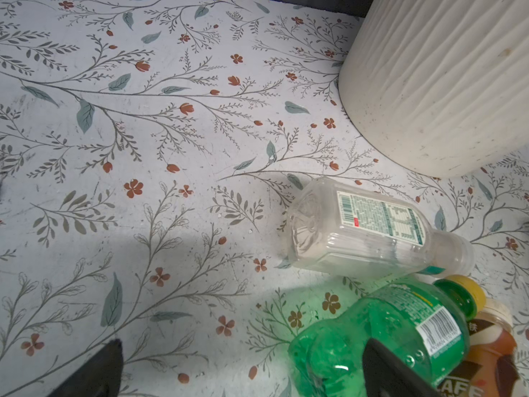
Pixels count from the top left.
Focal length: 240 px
If the goal is to get the brown bottle seen at (482, 387) farther from the photo's vertical midline, should I tap its right or left side?
[A] right [B] left
Answer:
B
Reading the camera's view from left to right, is the gripper reached before the brown bottle seen at (482, 387)?
[A] no [B] yes
Answer:
B
